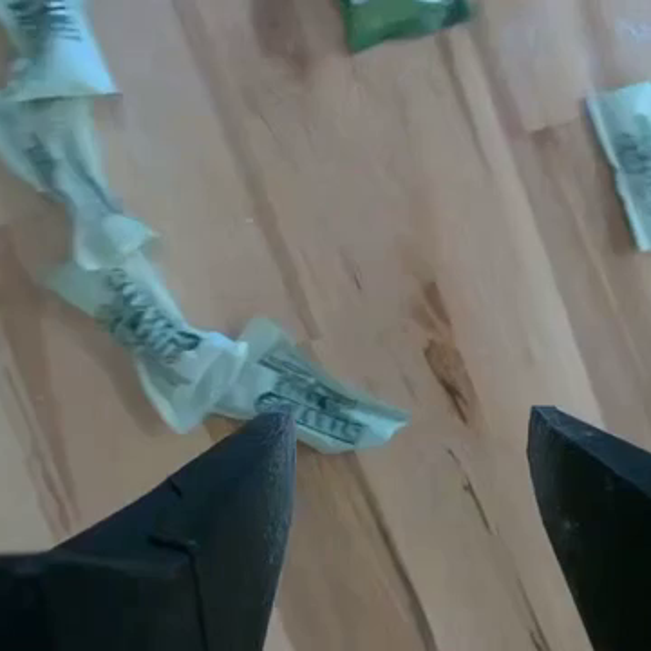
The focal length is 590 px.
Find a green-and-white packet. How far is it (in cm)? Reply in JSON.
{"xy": [344, 418], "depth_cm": 18.4}
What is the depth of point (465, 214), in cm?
20.5
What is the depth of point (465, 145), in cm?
20.6
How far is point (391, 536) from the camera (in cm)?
19.4
